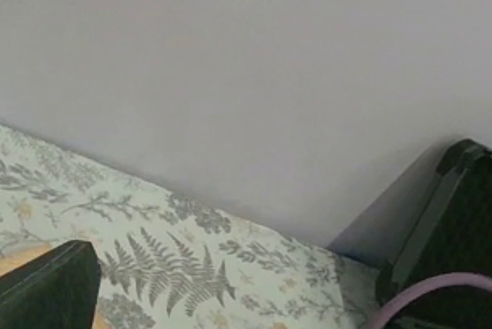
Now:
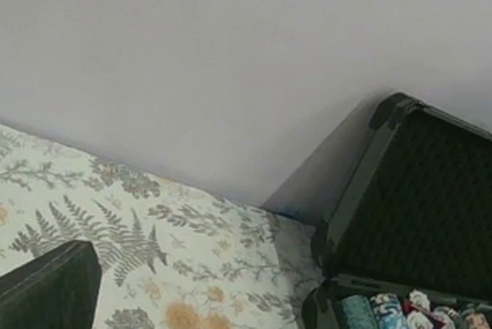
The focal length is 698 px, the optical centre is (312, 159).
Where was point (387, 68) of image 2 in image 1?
[455, 117]
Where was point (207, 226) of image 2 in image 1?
[275, 263]
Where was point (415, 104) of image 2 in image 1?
[482, 150]
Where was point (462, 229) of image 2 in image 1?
out of view
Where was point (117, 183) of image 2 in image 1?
[190, 218]
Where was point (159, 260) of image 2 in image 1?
[227, 293]
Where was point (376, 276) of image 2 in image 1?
[439, 321]
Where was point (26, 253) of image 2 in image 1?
[105, 280]
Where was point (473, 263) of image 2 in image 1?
out of view
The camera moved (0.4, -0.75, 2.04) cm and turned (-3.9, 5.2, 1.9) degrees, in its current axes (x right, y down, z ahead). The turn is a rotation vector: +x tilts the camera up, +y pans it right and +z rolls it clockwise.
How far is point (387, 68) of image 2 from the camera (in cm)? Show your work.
Same point in image 1: (455, 117)
Lens distortion: small
Corrected for the turn = (455, 117) rotated by (3.9, -5.2, -1.9) degrees = (388, 66)
Shift in y = 66 - 68 = -2 px, too small to triangulate
Depth by eye: about 73.7 cm
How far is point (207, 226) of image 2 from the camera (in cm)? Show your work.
Same point in image 1: (275, 263)
Lens distortion: small
Corrected for the turn = (275, 263) rotated by (3.9, -5.2, -1.9) degrees = (214, 218)
Shift in y = 218 - 226 = -8 px, too small to triangulate
Depth by eye: about 77.2 cm
